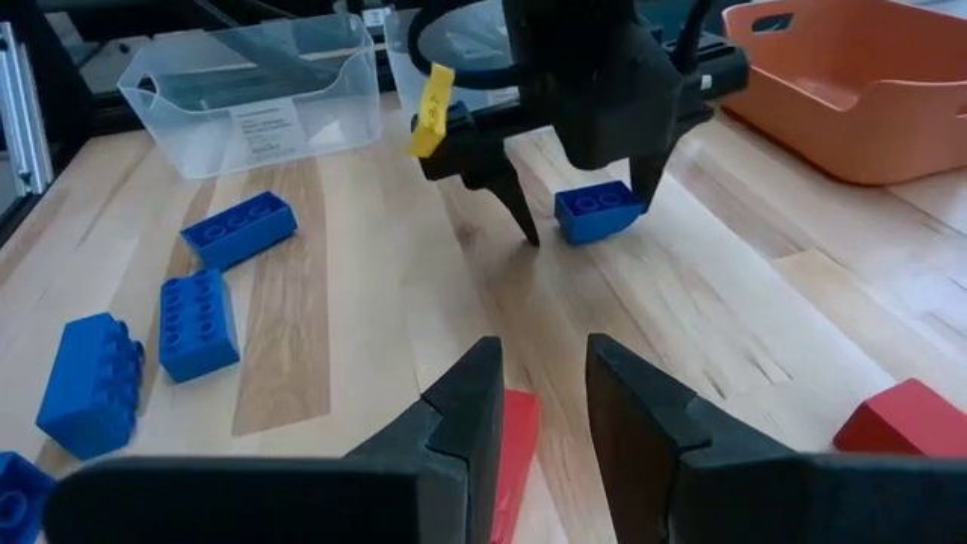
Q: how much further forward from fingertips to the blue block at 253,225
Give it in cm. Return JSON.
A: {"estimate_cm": 21.4}
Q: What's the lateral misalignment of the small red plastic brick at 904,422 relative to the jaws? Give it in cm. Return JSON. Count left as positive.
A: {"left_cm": -14.4}
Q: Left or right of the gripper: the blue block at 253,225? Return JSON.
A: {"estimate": "left"}
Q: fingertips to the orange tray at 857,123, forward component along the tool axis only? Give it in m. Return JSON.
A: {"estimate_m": 0.245}
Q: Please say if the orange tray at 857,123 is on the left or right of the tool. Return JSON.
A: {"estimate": "right"}
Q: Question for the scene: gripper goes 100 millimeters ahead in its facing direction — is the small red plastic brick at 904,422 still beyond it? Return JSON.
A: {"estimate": false}
